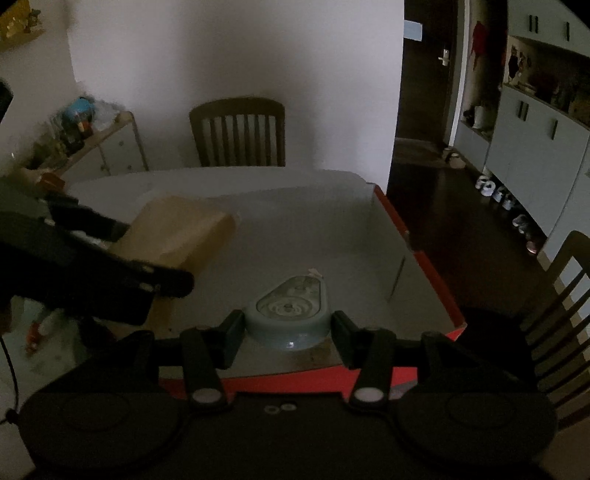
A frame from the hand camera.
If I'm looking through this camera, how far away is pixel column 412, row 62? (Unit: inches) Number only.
78.5
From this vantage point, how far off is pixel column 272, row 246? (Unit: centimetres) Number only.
36.2
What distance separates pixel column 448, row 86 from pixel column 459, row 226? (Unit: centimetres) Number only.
167.5
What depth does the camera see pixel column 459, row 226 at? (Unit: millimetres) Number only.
1600
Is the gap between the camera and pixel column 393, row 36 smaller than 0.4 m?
no
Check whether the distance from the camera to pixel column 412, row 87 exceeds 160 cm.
yes
